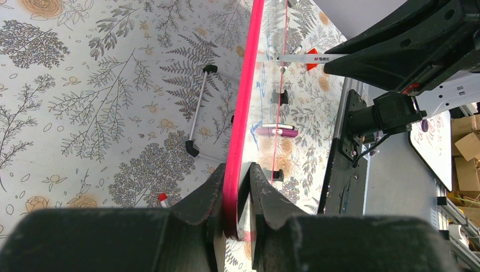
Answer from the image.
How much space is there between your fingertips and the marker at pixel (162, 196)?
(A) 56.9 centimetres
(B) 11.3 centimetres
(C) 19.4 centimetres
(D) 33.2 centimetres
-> (C) 19.4 centimetres
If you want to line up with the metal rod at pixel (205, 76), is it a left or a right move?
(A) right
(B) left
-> (B) left
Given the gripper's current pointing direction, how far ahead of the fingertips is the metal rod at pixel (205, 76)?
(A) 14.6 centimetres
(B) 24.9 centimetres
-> (B) 24.9 centimetres
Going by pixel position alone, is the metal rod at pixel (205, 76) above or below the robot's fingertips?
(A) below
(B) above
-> (B) above
